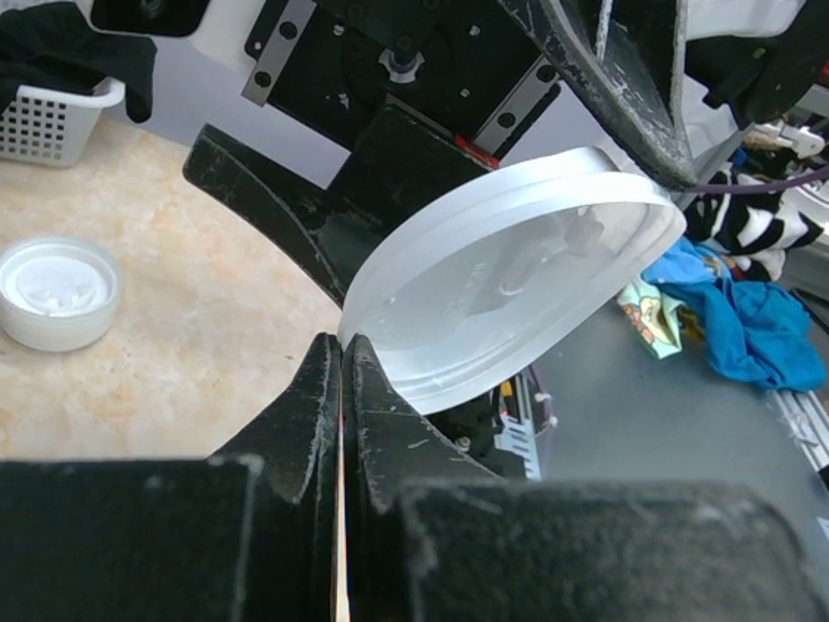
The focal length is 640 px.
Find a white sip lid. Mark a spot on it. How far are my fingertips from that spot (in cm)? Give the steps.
Where the fingertips would meet: pixel (343, 355), depth ≈ 14.9 cm
White sip lid: pixel (58, 273), depth ≈ 50.5 cm
Ahead = object depth - fingertip depth = 50.5 - 14.9 = 35.6 cm
Right of the fingertips ≈ -22.7 cm
Down from the fingertips ≈ -1.9 cm
Distance = √(ahead² + right² + down²) = √(35.6² + (-22.7)² + (-1.9)²) = 42.3 cm
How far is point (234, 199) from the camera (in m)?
0.228
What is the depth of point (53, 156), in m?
0.647
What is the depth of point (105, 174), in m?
0.684
